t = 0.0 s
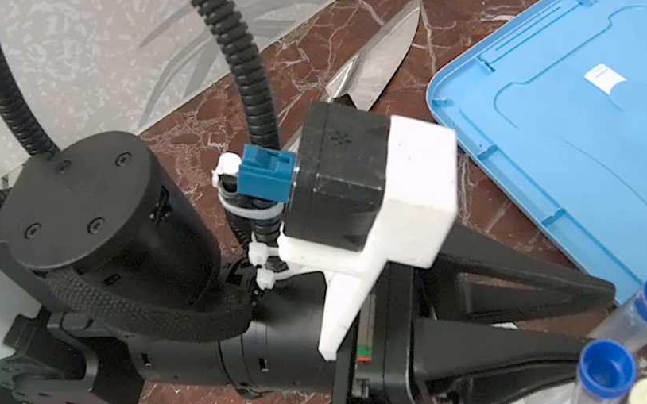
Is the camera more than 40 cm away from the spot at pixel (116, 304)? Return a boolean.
false
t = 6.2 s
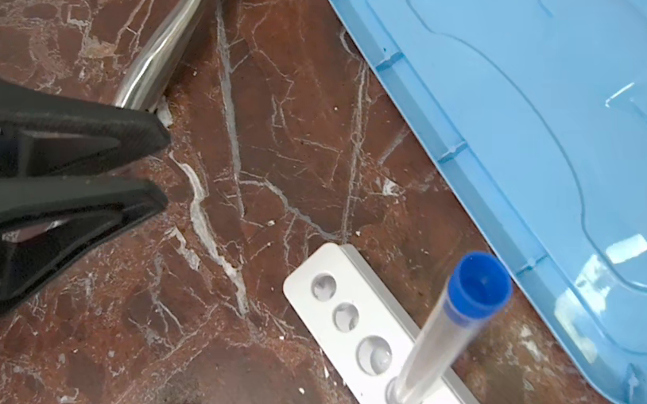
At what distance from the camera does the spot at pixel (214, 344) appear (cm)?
33.7 cm
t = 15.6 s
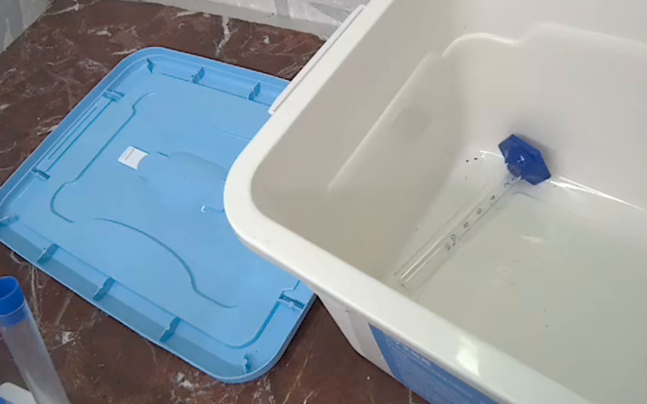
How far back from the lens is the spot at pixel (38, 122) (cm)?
58.7 cm
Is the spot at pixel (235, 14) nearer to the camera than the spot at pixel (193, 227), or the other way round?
the spot at pixel (193, 227)
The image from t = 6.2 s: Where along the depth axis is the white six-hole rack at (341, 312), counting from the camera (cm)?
27.5 cm
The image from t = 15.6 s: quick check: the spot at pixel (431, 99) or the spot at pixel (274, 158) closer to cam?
the spot at pixel (274, 158)
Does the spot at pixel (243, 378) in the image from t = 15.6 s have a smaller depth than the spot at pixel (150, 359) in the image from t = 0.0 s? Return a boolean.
false
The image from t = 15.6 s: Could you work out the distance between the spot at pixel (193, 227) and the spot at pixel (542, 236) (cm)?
27.4 cm
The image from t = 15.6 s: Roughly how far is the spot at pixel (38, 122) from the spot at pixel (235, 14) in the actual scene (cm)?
24.7 cm
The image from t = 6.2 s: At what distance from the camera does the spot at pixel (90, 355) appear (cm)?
35.8 cm
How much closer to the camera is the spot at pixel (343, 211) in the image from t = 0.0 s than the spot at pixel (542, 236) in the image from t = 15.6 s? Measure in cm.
23.8 cm
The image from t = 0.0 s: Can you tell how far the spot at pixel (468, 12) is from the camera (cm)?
54.1 cm
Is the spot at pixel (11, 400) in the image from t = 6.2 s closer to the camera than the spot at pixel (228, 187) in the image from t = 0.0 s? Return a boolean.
false
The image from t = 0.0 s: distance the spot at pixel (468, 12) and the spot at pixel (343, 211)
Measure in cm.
46.0 cm
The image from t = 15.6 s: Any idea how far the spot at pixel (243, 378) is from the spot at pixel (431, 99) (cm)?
21.7 cm
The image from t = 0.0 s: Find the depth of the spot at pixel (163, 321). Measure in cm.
20.4 cm
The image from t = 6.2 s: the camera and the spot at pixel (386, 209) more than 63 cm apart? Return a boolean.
false
